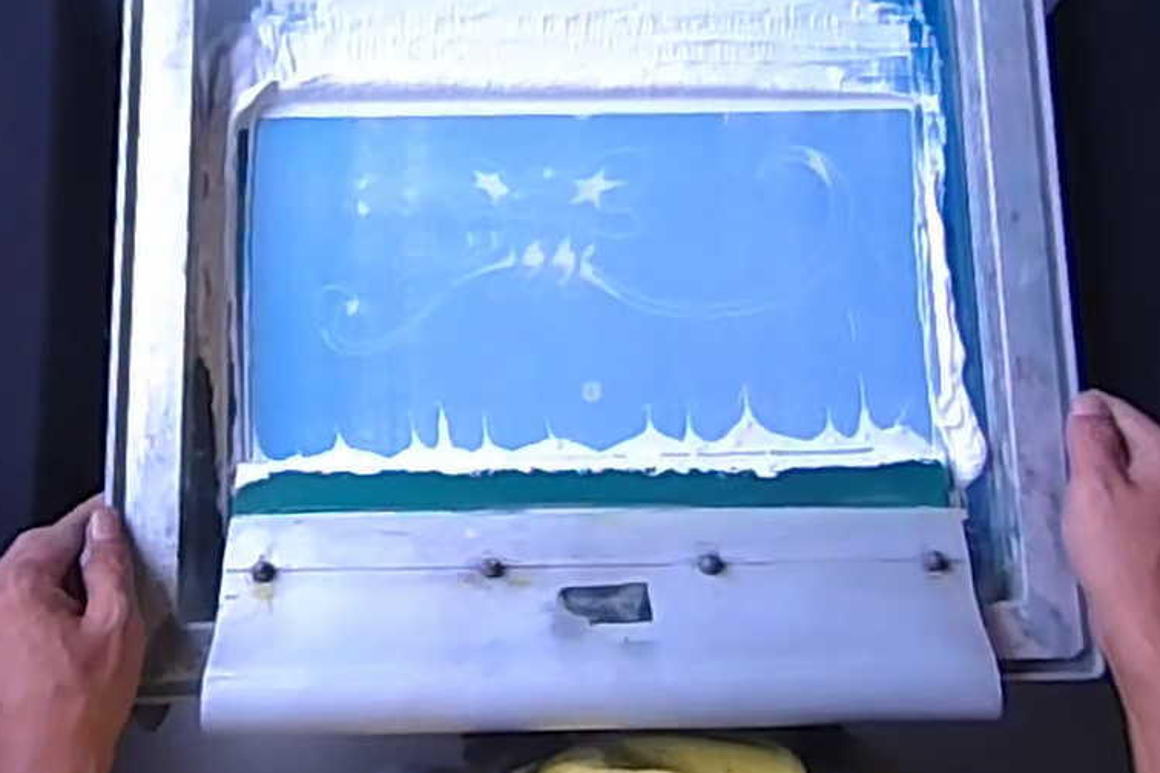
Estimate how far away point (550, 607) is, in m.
0.520
